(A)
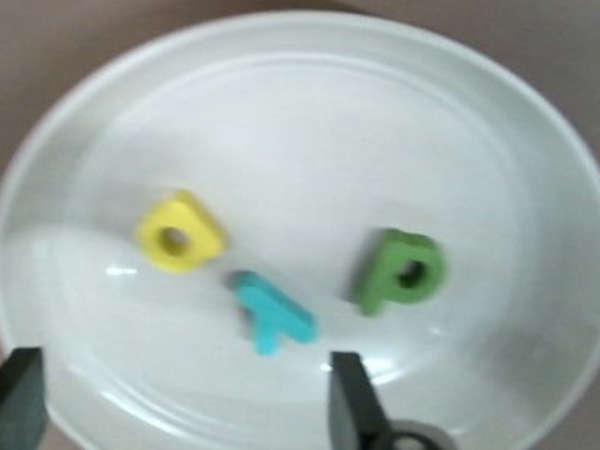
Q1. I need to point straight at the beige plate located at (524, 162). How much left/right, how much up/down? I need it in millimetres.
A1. 97 mm right and 52 mm up

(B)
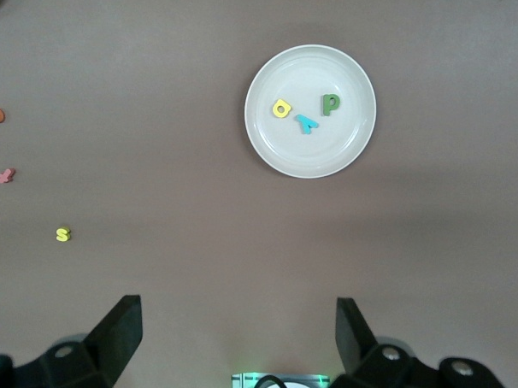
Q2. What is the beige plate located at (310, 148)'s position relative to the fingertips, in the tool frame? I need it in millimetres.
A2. 90 mm right, 74 mm up and 379 mm forward

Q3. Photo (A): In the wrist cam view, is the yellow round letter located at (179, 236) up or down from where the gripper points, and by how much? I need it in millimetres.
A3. 23 mm up

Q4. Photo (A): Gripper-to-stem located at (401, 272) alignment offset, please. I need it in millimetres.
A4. 69 mm right and 10 mm up

